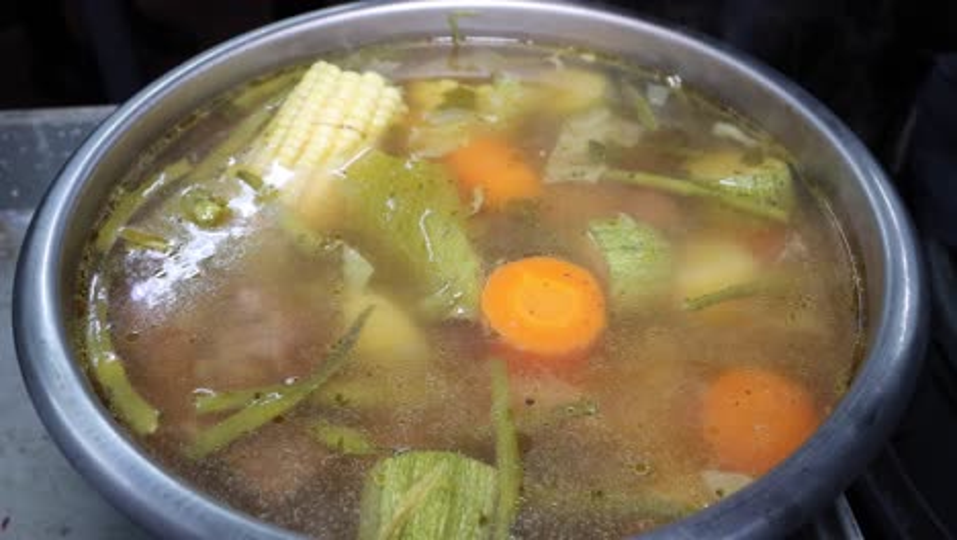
**the orange carrot slice at <544, 307>, width
Measure in centimetres.**
Looks like 3.8 centimetres.

**Work out how long the green bean at <277, 397> is. Measure in centimetres.**
6.6 centimetres, roughly.

**Out of the green bean at <277, 397> and the corn cob, which one is the farther away?**
The corn cob sits farther back.

